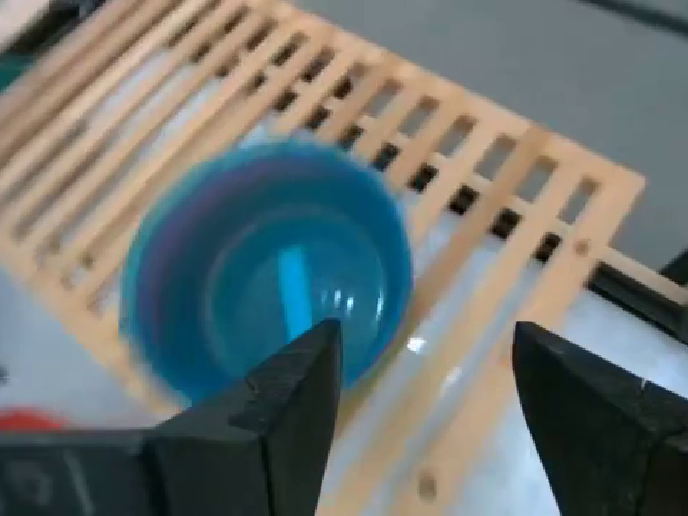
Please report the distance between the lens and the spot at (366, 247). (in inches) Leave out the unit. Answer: 8.7
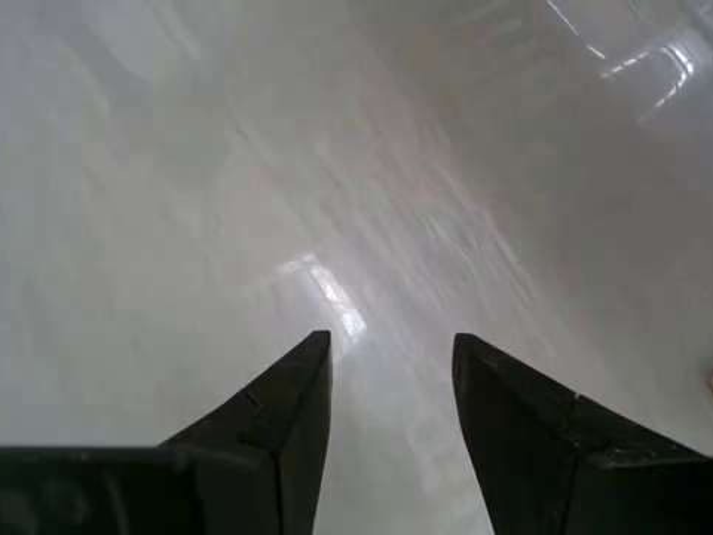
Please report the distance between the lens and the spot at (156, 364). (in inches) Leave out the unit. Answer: 7.2
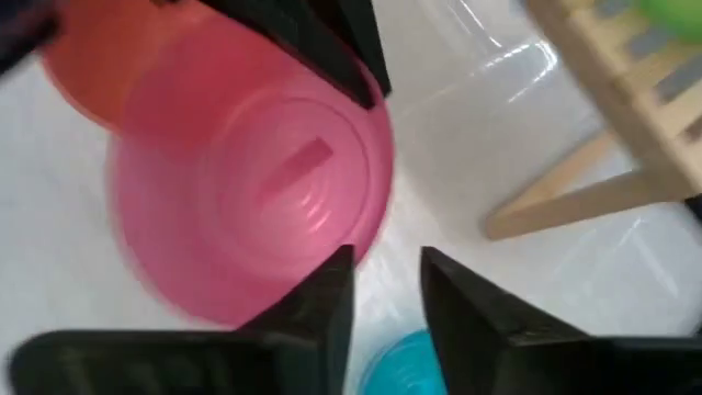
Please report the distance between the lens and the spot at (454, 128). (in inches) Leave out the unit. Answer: 15.4
